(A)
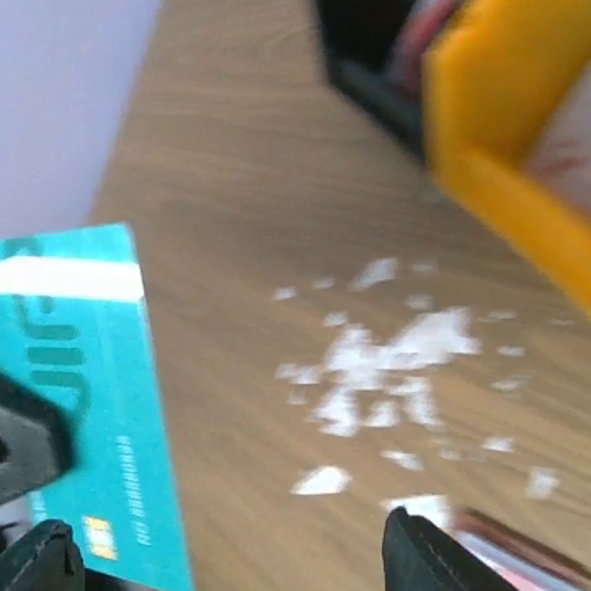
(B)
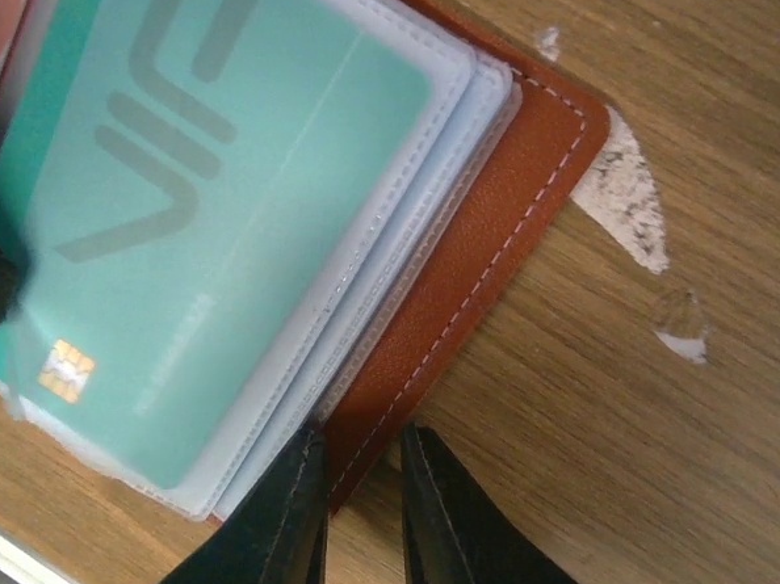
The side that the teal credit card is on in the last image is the left.
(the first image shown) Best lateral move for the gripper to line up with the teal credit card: left.
